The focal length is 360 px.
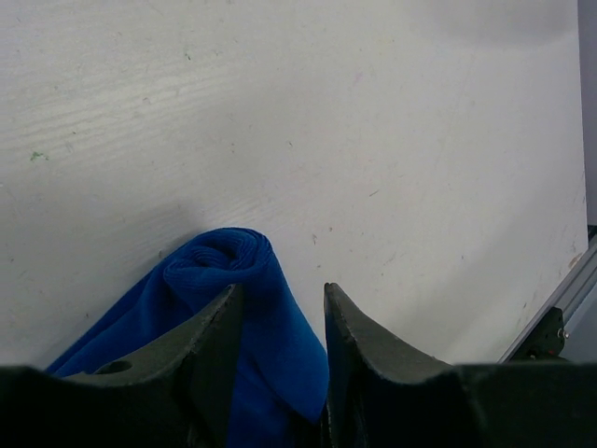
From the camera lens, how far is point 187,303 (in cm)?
18.0

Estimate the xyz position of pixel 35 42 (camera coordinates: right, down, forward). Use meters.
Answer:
(-0.113, -0.078, 0.152)

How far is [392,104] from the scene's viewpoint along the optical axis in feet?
0.903

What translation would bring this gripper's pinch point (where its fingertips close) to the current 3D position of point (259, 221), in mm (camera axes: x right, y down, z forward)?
(-19, -28, 75)

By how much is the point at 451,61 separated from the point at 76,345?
33.9 centimetres

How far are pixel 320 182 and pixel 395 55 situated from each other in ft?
0.386

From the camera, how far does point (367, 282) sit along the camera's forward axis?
28.4 cm

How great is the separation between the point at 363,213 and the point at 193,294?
0.476 ft

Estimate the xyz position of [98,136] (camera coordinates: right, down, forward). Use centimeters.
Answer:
(-9.7, -4.2, 16.9)

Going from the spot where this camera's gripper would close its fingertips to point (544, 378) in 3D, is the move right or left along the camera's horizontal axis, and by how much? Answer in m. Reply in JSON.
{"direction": "right", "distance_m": 0.030}

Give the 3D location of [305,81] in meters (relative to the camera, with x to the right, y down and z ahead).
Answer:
(0.001, -0.092, 0.229)

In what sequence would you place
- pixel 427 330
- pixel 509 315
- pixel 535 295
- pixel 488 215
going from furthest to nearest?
pixel 535 295, pixel 509 315, pixel 488 215, pixel 427 330

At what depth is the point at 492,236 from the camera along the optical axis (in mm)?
385

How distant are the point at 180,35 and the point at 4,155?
0.098m

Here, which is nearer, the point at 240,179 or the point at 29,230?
the point at 29,230

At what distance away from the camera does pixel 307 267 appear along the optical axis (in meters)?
0.248

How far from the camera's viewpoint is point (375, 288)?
11.41 inches

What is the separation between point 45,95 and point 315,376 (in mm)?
192

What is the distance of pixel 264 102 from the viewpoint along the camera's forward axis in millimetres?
215

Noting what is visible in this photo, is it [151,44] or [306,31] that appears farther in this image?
[306,31]

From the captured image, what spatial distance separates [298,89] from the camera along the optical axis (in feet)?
0.745

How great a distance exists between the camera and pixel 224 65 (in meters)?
0.199

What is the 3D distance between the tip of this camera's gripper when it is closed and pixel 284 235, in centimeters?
8.9

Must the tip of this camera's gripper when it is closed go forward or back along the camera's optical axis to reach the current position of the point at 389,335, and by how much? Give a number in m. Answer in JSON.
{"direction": "back", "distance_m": 0.056}

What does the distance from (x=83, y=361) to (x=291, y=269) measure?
0.125 m

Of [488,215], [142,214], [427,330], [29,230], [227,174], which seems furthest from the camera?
[488,215]
